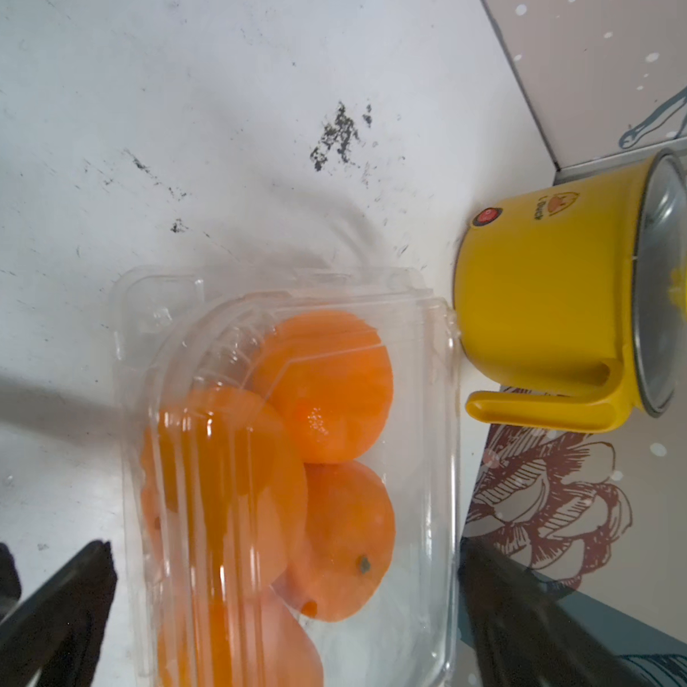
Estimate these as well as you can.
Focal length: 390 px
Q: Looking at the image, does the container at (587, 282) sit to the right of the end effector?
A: Yes
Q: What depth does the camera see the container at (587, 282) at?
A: 24.1 cm
